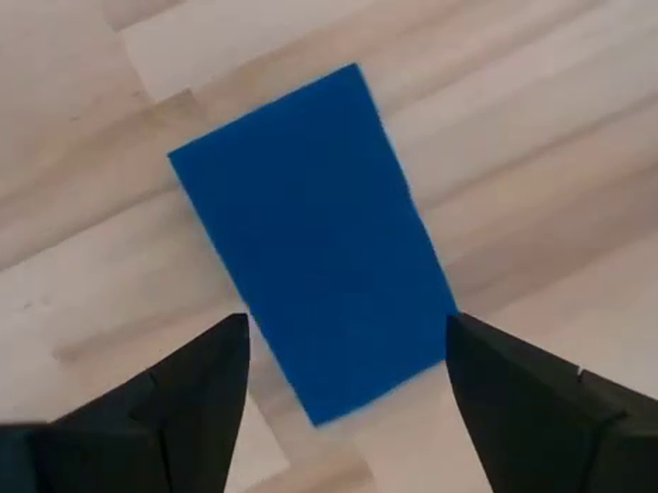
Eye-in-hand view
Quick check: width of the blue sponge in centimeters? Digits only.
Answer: 6
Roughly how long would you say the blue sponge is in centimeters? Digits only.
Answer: 10
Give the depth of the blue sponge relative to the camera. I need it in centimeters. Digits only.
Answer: 14
